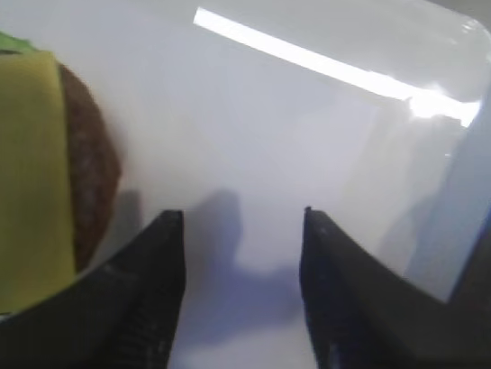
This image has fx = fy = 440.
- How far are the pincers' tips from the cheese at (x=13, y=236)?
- 2.9 inches
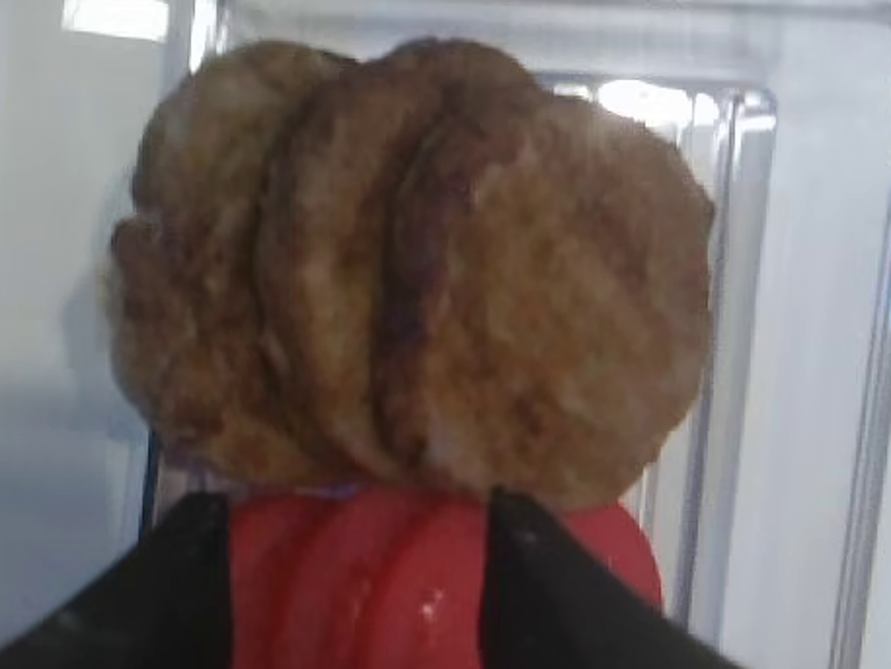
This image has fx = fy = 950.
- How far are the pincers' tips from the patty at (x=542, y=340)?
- 3.2 inches
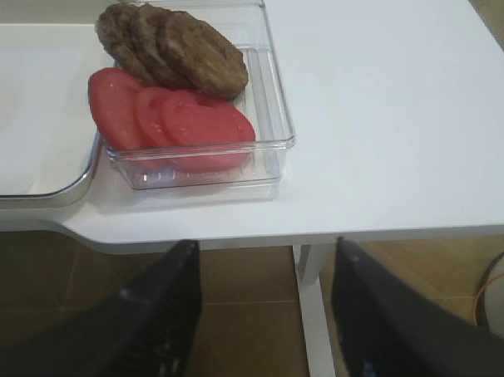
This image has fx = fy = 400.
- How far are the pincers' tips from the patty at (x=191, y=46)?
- 11.2 inches
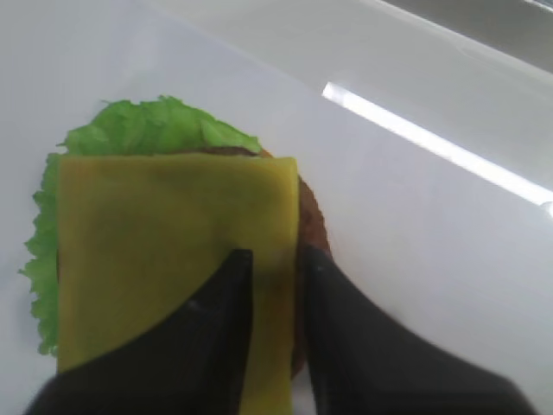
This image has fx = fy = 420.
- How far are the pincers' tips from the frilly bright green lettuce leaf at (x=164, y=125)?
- 3.3 inches
